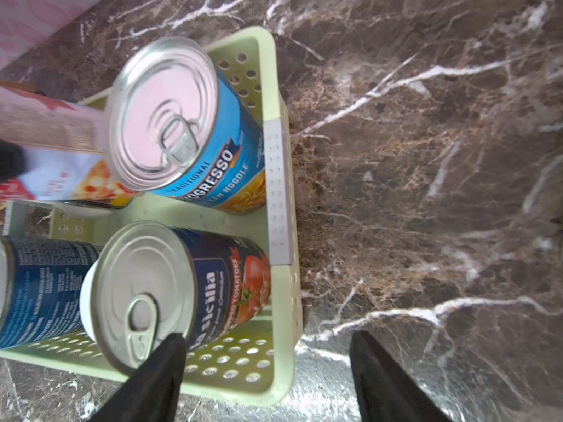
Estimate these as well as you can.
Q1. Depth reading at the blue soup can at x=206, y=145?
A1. Measured from the camera, the blue soup can at x=206, y=145 is 5 inches away.

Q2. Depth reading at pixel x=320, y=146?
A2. Measured from the camera, pixel x=320, y=146 is 9 inches away.

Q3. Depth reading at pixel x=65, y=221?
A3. Measured from the camera, pixel x=65, y=221 is 10 inches away.

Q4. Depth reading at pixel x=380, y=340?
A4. Measured from the camera, pixel x=380, y=340 is 7 inches away.

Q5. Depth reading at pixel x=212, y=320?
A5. Measured from the camera, pixel x=212, y=320 is 5 inches away.

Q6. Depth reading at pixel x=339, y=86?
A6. Measured from the camera, pixel x=339, y=86 is 9 inches away.

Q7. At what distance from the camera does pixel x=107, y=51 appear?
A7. As far as I can tell, pixel x=107, y=51 is 14 inches from the camera.

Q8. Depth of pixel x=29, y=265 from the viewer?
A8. The distance from the camera to pixel x=29, y=265 is 7 inches.

